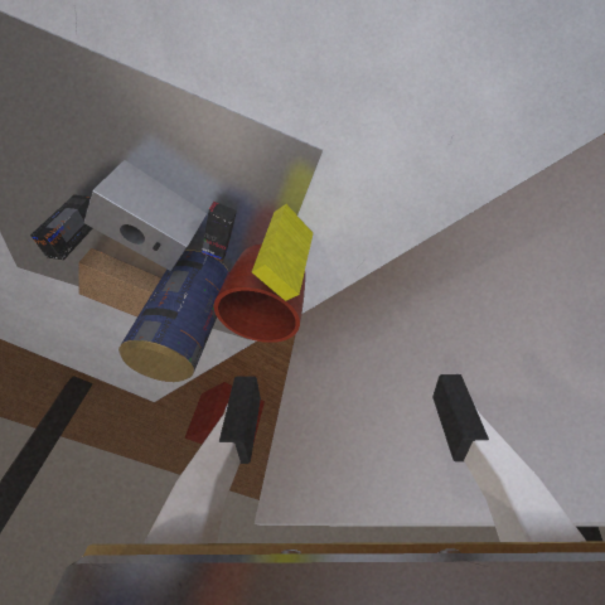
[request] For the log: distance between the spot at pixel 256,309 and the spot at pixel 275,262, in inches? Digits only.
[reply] 4.9
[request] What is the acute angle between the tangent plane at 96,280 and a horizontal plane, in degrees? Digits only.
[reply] 0
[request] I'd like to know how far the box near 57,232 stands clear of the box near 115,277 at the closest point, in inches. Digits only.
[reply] 1.8
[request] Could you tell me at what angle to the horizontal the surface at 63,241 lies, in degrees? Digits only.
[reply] 90
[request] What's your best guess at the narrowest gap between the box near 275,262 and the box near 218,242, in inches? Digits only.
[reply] 1.4
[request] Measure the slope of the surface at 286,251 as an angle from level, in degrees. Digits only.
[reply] 90
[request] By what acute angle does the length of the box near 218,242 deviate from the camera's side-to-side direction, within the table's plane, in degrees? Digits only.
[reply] 70
